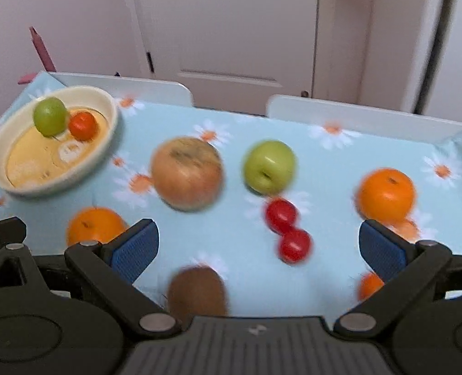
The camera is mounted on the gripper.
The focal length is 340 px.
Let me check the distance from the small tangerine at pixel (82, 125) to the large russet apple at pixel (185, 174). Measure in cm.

19.2 centimetres

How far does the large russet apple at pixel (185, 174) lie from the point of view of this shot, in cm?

30.5 centimetres

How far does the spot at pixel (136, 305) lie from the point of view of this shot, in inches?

2.7 inches

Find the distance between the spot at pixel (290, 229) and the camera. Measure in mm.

313 millimetres

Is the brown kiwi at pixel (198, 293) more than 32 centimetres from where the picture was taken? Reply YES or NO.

NO

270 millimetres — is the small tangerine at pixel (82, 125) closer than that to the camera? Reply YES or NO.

NO

